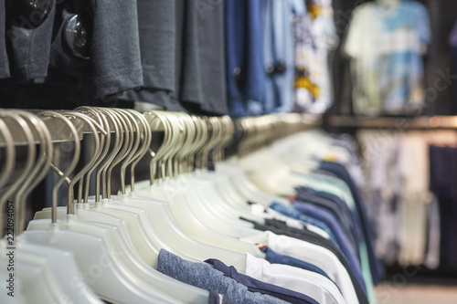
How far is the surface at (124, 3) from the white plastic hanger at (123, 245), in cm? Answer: 35.5 centimeters.
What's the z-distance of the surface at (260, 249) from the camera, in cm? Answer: 120.1 centimeters.
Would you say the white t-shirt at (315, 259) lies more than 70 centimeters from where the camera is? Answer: Yes.
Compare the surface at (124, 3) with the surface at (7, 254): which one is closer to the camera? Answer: The surface at (7, 254).
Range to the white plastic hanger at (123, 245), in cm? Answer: 98.1 centimeters.
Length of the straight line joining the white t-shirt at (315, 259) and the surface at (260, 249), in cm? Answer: 9.1 centimeters.
